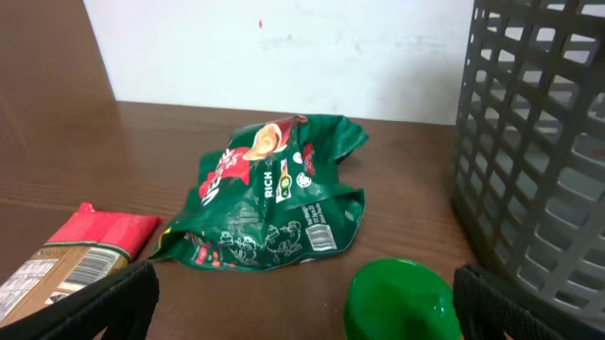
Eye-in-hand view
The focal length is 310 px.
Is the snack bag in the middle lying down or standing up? Lying down
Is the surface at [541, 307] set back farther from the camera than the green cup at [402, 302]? no
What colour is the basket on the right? The basket is grey.
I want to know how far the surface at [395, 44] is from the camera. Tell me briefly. 52.9 cm or so.
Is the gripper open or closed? It is open
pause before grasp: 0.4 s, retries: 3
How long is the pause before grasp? The pause before grasp is 0.4 s.
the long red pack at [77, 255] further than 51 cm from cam no
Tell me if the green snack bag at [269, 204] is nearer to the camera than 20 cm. no
